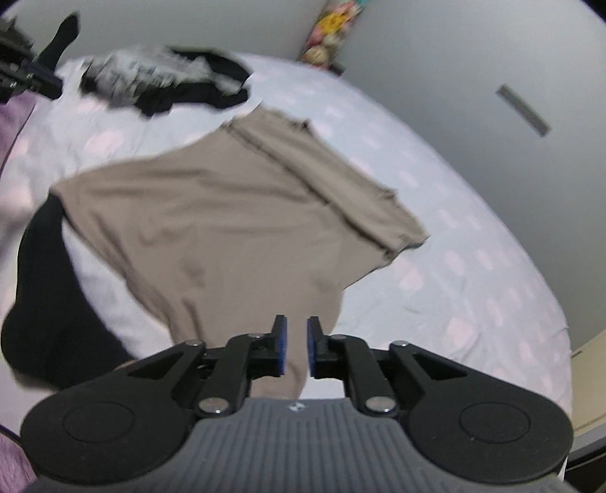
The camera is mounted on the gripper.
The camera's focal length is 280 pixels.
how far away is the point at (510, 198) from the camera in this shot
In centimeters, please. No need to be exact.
142 cm
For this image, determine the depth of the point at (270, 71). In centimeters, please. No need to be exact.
83 cm
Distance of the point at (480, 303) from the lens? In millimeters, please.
503 mm
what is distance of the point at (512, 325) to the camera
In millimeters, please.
509 mm
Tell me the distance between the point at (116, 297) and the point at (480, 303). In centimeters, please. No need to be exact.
64 cm
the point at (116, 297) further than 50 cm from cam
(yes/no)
no
